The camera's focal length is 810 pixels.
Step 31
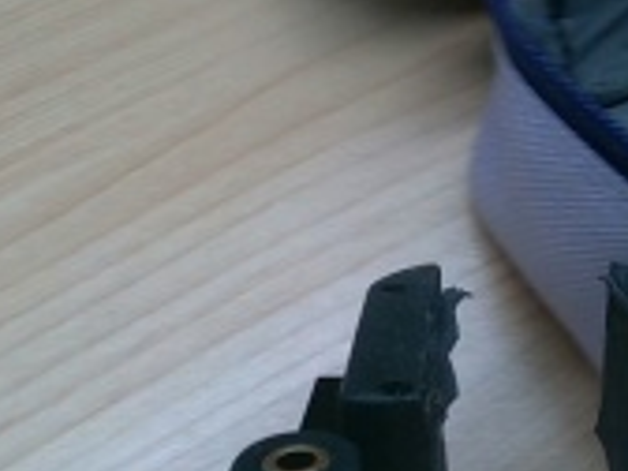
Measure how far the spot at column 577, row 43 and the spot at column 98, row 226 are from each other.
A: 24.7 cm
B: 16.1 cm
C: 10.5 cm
C
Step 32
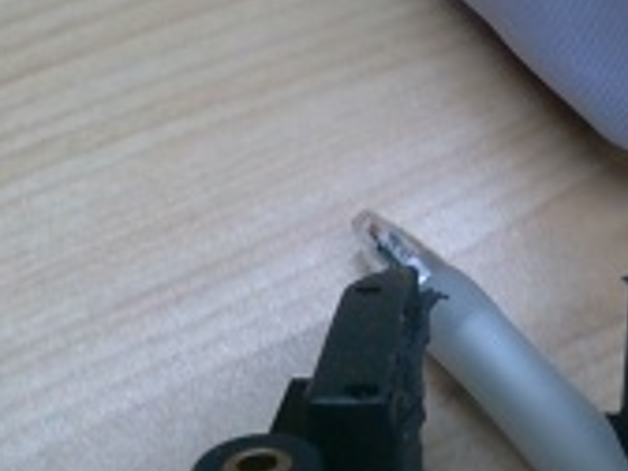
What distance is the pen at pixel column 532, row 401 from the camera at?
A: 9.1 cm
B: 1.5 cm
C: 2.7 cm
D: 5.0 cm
A
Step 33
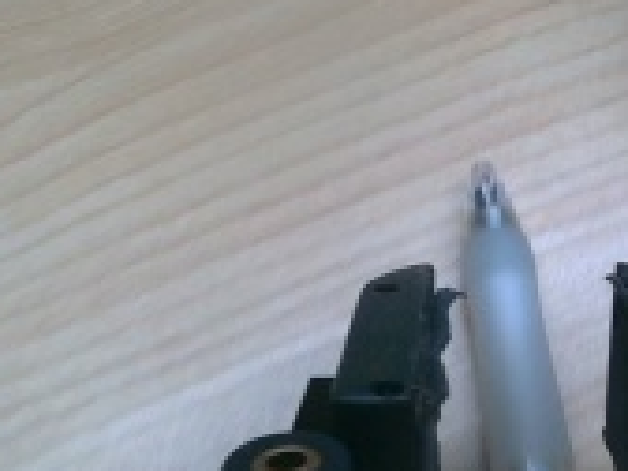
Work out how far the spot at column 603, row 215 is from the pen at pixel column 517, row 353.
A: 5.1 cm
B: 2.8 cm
A
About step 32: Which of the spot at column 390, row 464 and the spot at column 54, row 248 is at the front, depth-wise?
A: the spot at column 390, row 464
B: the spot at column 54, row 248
A
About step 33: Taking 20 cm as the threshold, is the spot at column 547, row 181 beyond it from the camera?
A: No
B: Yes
A
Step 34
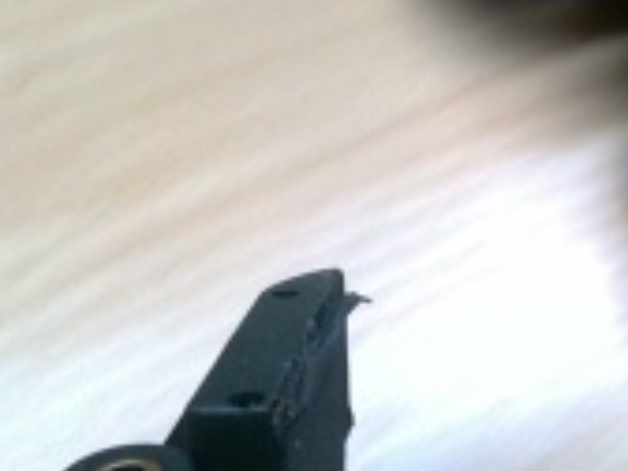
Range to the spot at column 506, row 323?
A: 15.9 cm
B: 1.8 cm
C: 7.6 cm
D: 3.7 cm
A
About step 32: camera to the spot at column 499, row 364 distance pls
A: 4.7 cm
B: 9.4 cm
B
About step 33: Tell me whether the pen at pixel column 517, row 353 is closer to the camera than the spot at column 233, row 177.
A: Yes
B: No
A
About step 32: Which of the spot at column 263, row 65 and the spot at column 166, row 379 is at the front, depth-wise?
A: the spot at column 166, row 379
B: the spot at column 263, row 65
A
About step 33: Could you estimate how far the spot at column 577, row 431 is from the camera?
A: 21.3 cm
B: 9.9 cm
B
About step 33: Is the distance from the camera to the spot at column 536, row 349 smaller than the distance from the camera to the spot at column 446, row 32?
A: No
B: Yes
B
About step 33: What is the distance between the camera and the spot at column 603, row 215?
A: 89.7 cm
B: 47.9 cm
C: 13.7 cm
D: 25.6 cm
C
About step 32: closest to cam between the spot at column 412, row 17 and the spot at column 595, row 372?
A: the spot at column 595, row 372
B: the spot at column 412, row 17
A
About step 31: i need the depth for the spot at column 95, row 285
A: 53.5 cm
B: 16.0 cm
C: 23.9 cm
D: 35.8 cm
B
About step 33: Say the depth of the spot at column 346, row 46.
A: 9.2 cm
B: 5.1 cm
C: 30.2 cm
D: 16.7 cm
D
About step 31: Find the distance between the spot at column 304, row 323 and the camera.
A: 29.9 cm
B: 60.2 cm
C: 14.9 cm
C
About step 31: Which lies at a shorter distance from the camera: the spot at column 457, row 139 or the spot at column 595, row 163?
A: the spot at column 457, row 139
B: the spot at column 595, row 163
B
